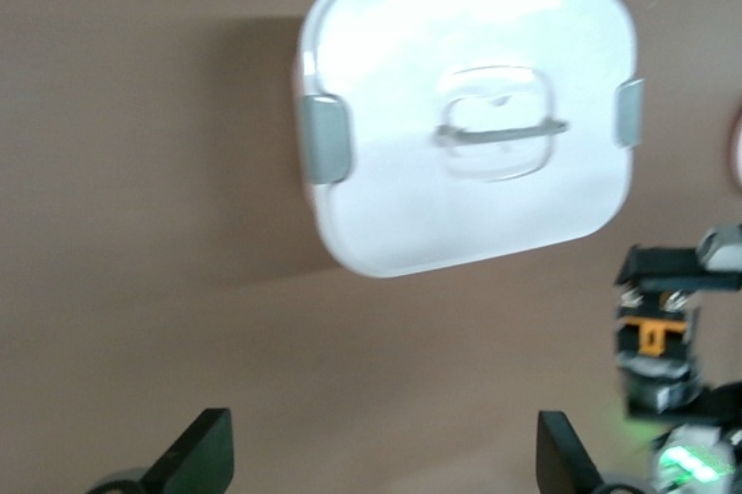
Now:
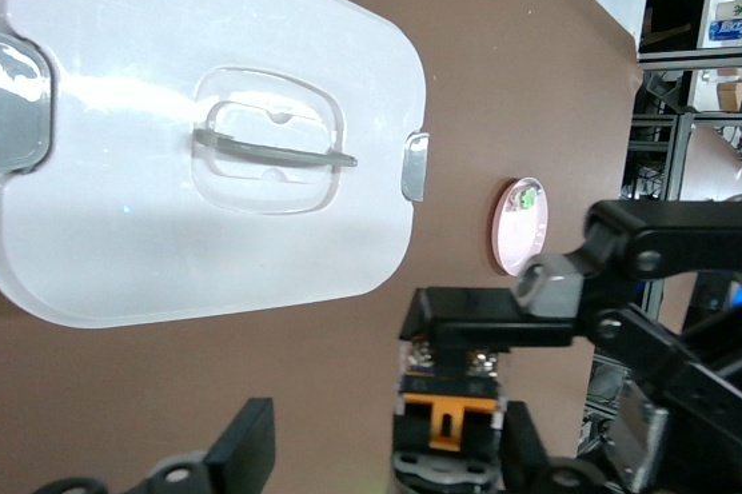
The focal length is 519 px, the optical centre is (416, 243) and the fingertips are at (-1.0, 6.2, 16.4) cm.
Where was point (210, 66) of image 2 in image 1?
[442, 75]
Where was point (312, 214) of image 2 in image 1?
[535, 174]
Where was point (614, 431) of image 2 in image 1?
out of view
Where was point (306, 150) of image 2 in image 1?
[523, 125]
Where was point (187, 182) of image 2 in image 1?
[437, 167]
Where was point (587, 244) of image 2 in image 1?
out of view
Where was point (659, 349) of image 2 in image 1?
out of view
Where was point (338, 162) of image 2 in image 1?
[551, 130]
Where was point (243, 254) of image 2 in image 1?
[484, 214]
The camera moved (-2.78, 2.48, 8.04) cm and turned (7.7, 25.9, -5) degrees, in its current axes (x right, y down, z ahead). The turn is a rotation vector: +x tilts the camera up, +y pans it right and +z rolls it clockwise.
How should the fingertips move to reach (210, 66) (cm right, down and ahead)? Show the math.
Match in image 1: (442, 75)
Lens distortion: small
With the camera's turn undone = (442, 75) rotated by (-7.7, -25.9, 5) degrees = (212, 133)
Disparity in y = 133 - 66 = 67 px
Pixels from centre = 133 - 243 = -110 px
Depth = (focal length × move down - pixels from centre × move ahead) / disparity = (519 × 2.48 - (-110) × 8.04) / 67 = (1287.12 - (-884.4)) / 67 = 2171.52 / 67 = 32.4 cm
Right of the camera ≈ -13.0 cm
Down from the camera ≈ -11.2 cm
From the fingertips = (right, down, depth) - fingertips = (-13.0, -11.2, 32.4) - (-1.0, 6.2, 16.4) = (-12.0, -17.4, 16.0) cm
Between the fingers? no
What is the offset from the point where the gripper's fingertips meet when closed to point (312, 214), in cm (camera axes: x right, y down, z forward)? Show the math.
Match in image 1: (535, 174)
Lens distortion: small
With the camera's turn undone = (535, 174) rotated by (-7.7, -25.9, 5) degrees = (299, 245)
Disparity in y = 245 - 214 = 31 px
Pixels from centre = 245 - 243 = 2 px
Depth = (focal length × move down - pixels from centre × move ahead) / disparity = (519 × 2.48 - 2 × 8.04) / 31 = (1287.12 - 16.08) / 31 = 1271.04 / 31 = 41.0 cm
Right of the camera = (x - centre x) × depth / focal length = (312 - 416) × 41.0 / 519 = -8.2 cm
Down from the camera = (y - centre y) × depth / focal length = (214 - 243) × 41.0 / 519 = -2.3 cm
From the fingertips = (right, down, depth) - fingertips = (-8.2, -2.3, 41.0) - (-1.0, 6.2, 16.4) = (-7.2, -8.5, 24.6) cm
Between the fingers? no
